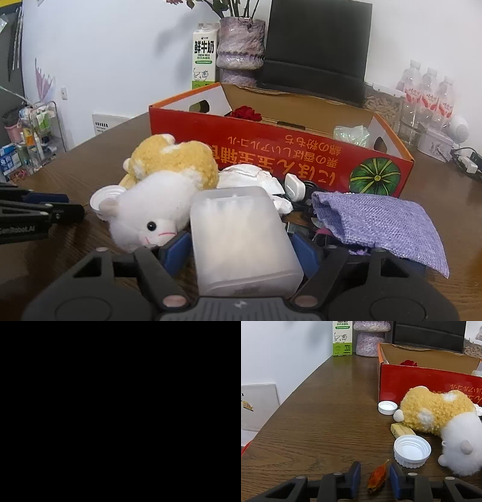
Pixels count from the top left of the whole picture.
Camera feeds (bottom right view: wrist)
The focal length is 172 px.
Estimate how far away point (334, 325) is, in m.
0.521
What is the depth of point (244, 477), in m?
0.146
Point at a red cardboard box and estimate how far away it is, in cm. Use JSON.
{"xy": [446, 385], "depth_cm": 26.2}
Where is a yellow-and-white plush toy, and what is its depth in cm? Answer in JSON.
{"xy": [444, 422], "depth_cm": 19.5}
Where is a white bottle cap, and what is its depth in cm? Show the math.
Position in the image: (412, 450)
Opposite edges: (393, 444), (427, 458)
Apparent span = sqrt((427 - 393)**2 + (458 - 444)**2) = 37 px
Physical span ~ 3.9 cm
Distance = focal length * physical span / apparent span = 172 * 3.9 / 37 = 18.1 cm
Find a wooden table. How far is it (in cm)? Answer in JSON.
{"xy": [322, 418], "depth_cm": 25.0}
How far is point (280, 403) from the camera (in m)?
0.831
